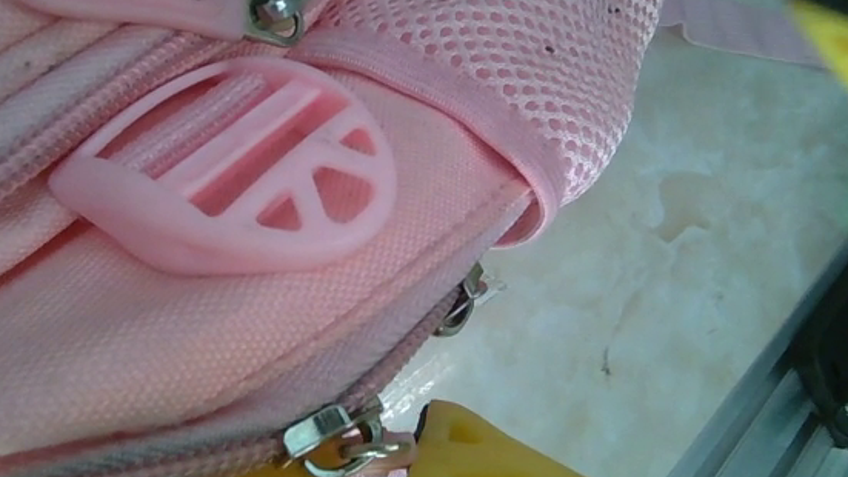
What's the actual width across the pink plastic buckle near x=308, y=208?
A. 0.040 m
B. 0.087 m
A
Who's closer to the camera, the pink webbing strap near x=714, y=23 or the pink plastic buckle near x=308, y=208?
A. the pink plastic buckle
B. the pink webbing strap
A
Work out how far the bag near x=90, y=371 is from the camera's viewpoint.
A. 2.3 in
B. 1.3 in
A
